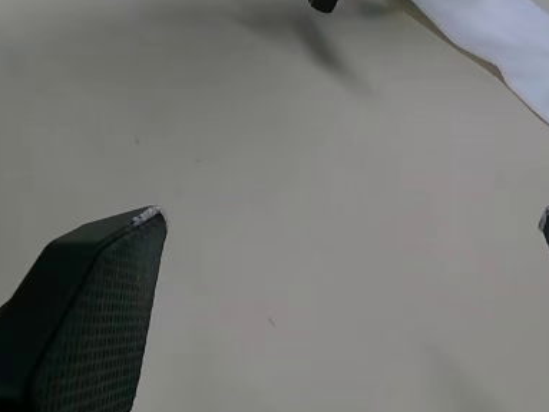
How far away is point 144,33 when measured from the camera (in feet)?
0.950

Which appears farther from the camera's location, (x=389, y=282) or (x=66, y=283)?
(x=389, y=282)

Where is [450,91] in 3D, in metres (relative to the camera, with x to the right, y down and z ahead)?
(0.094, -0.061, 0.291)

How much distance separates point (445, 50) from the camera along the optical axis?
0.312 m

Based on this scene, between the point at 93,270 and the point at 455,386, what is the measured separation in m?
0.148

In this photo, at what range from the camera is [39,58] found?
0.273 meters

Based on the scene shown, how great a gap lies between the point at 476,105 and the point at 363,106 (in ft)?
0.207

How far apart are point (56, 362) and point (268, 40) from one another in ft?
0.850

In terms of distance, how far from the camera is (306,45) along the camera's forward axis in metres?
0.300

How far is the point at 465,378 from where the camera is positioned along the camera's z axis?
7.34 inches

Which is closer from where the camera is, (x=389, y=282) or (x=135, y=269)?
(x=135, y=269)

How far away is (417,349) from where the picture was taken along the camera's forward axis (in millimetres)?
195

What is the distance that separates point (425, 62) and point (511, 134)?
0.063m

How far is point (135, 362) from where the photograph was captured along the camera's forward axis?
91 millimetres

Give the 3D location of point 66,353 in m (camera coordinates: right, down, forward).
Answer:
(-0.023, 0.016, 0.065)

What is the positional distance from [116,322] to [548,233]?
0.076 m

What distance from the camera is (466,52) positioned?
313 millimetres

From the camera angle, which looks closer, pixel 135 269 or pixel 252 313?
pixel 135 269

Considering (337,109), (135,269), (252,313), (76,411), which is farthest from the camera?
(337,109)

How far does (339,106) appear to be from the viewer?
27.4cm

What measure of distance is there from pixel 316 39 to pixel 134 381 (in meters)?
0.248

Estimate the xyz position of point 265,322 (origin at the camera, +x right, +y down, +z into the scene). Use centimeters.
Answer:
(-0.3, 4.0, 19.7)

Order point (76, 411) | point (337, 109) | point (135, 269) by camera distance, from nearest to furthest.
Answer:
point (76, 411)
point (135, 269)
point (337, 109)
